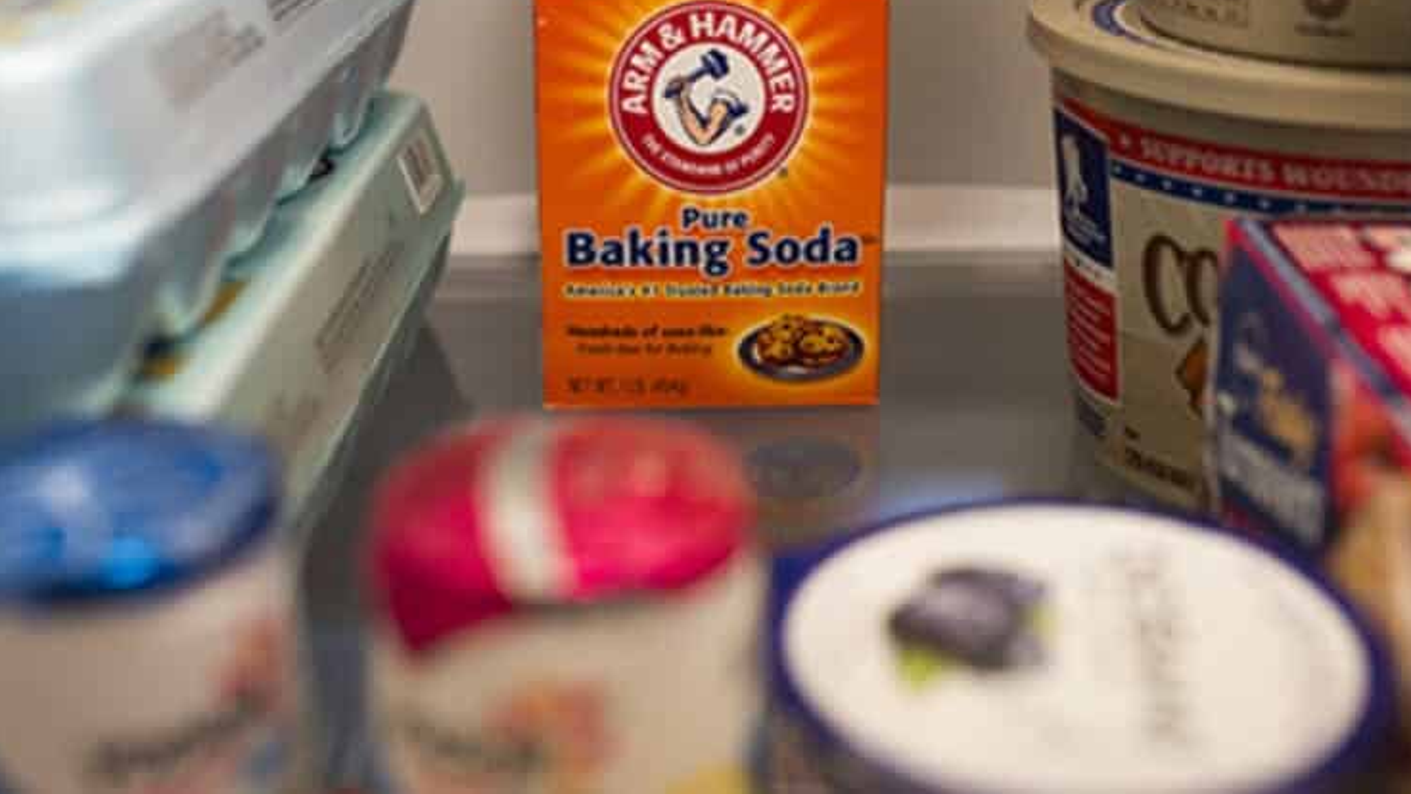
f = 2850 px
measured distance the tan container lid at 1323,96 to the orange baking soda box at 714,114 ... 13.6 cm
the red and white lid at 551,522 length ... 5.8 cm
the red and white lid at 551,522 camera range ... 43.1 cm
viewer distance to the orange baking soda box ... 63.1 cm
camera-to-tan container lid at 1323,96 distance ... 57.5 cm
